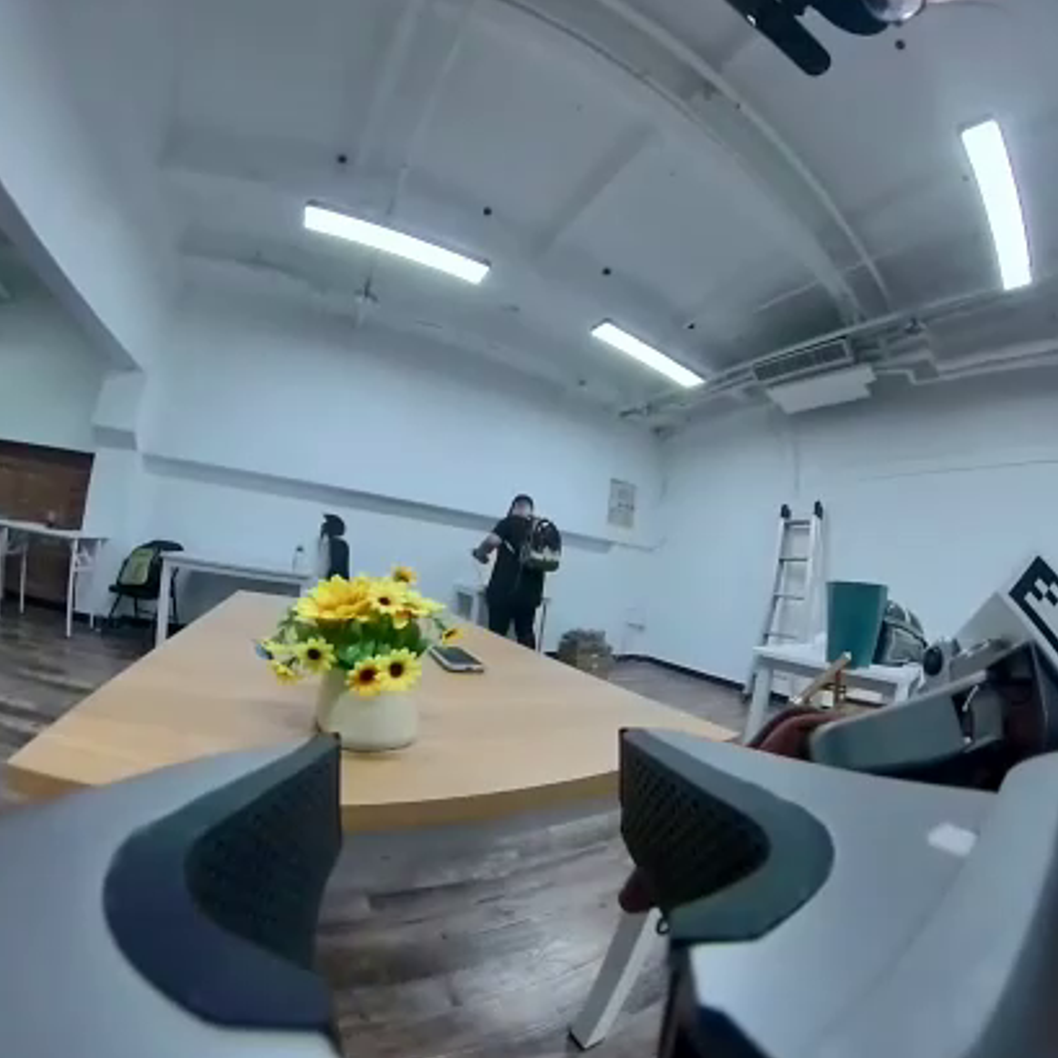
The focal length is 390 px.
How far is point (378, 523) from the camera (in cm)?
352.6
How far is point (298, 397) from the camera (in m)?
3.101
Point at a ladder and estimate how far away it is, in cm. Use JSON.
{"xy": [790, 567], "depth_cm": 321.9}
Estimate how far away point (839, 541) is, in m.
2.824
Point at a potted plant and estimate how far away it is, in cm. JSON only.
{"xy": [360, 637], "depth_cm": 34.1}
